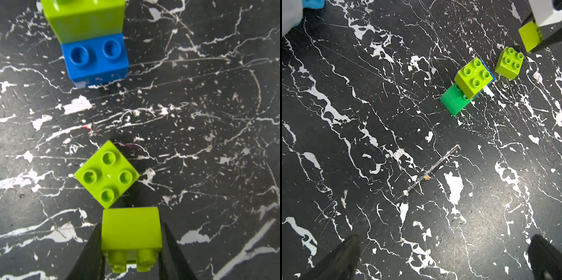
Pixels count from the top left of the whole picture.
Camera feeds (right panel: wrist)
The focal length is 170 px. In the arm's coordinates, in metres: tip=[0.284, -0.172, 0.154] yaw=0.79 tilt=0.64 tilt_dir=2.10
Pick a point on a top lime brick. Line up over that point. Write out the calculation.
Top lime brick: pixel (475, 76)
Spot straight below the gripper: (426, 203)
Error right in the picture ≈ 0.050 m
Error up in the picture ≈ 0.143 m
Picture right, in the arm's axes = (cos(yaw), sin(yaw)) = (cos(0.79), sin(0.79)) = (0.704, 0.710)
Picture up, in the arm's axes = (-sin(yaw), cos(yaw)) = (-0.710, 0.704)
Move = error right × picture right + error up × picture up = 0.050 × (0.704, 0.710) + 0.143 × (-0.710, 0.704) = (-0.066, 0.136) m
New position = tip + move = (0.284, -0.172) + (-0.066, 0.136) = (0.218, -0.036) m
Distance to move = √((-0.066)² + 0.136²) = 0.151 m
Lined up before the move (within 0.02 m)? 0.151 ≥ 0.02, so no
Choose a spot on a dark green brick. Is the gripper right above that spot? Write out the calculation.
Dark green brick: pixel (453, 102)
Spot straight below the gripper: (426, 203)
Error right in the picture ≈ 0.033 m
Error up in the picture ≈ 0.127 m
Picture right, in the arm's axes = (cos(yaw), sin(yaw)) = (cos(0.79), sin(0.79)) = (0.704, 0.710)
Picture up, in the arm's axes = (-sin(yaw), cos(yaw)) = (-0.710, 0.704)
Move = error right × picture right + error up × picture up = 0.033 × (0.704, 0.710) + 0.127 × (-0.710, 0.704) = (-0.067, 0.113) m
New position = tip + move = (0.284, -0.172) + (-0.067, 0.113) = (0.217, -0.059) m
Distance to move = √((-0.067)² + 0.113²) = 0.131 m
Lined up (within 0.02 m)? 0.131 ≥ 0.02, so no
